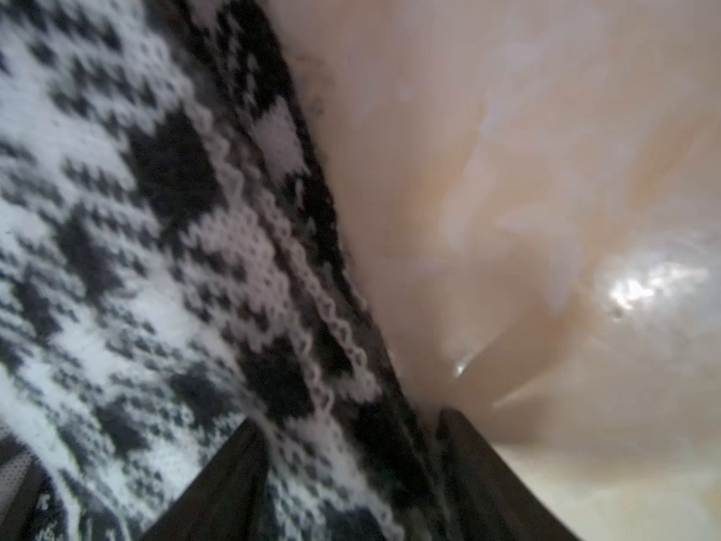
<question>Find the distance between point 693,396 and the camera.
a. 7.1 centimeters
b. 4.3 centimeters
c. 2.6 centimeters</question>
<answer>a.</answer>
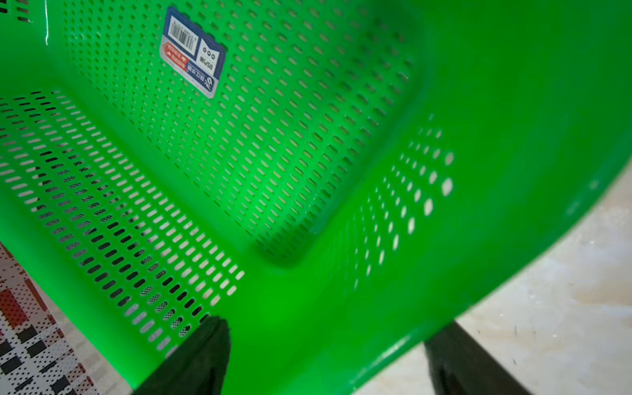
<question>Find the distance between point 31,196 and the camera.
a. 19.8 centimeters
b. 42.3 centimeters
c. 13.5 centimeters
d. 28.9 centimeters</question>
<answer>a.</answer>
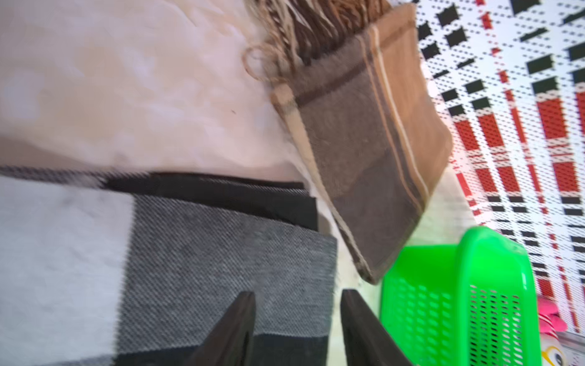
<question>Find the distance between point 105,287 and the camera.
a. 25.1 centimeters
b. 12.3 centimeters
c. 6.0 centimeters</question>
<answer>b.</answer>
